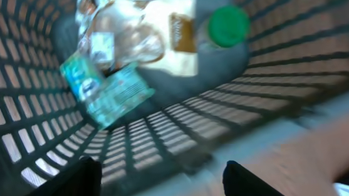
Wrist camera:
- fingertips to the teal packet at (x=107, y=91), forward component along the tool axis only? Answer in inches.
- 10.4 inches
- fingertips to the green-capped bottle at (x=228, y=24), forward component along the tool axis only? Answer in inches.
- 11.1 inches
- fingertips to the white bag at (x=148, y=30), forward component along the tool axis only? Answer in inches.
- 12.2 inches
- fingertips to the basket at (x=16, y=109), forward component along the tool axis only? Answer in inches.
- 4.0 inches
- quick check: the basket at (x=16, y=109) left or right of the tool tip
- Left
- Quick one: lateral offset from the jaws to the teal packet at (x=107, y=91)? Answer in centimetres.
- Left by 9.6 centimetres
